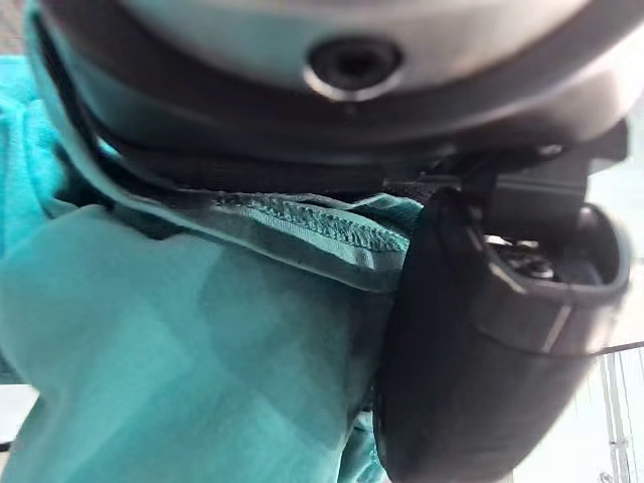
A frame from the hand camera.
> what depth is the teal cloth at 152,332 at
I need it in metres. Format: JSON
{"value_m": 0.072}
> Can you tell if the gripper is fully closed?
No, it isn't clear
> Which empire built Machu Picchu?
The Inca Empire
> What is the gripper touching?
A teal cloth
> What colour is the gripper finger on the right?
Black
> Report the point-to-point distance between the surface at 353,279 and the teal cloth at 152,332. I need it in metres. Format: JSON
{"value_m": 0.051}
